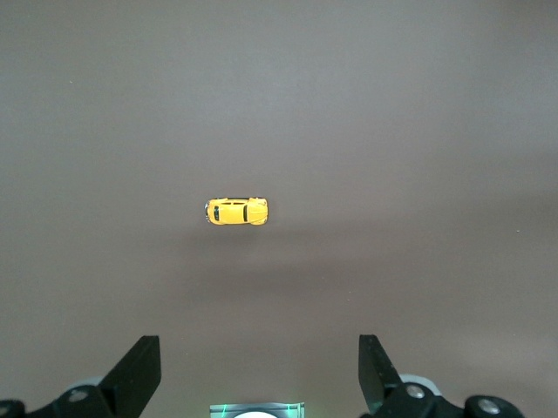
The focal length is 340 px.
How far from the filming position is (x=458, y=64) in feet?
1.886

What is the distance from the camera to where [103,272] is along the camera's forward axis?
63.0cm

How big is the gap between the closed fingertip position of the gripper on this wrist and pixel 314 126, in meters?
0.480

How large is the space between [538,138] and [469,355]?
442 mm

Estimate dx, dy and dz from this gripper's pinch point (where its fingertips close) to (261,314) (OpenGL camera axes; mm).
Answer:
(-30, -136, -492)

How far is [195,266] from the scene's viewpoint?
63.3cm

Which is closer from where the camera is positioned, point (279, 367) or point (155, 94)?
point (155, 94)

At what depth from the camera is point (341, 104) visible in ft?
1.913

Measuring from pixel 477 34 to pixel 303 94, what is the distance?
31.0 centimetres

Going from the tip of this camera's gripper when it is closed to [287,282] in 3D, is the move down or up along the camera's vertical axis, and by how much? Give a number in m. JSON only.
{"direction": "down", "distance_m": 0.071}

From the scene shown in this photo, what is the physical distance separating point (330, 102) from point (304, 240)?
9.87 inches

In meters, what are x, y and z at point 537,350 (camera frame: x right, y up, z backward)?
(0.526, -0.284, -0.690)

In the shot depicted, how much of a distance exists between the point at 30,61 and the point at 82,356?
547 mm

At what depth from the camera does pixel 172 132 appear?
58.4 cm

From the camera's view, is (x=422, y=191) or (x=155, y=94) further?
(x=422, y=191)

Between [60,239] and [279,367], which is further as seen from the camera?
[279,367]

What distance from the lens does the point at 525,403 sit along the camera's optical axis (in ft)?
2.341

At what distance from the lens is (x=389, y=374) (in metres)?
0.115

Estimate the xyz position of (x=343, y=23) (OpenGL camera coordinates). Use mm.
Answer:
(103, 315, -557)

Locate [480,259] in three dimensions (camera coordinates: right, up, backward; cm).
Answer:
(38.4, -8.9, -64.7)

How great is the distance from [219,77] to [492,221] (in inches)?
22.14

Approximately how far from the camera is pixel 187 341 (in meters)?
0.662

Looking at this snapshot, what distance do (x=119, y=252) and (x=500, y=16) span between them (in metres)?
0.782

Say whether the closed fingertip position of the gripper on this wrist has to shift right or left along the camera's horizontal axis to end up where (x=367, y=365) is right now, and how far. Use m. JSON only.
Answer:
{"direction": "right", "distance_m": 0.045}

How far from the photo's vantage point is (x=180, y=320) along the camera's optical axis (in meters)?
0.653
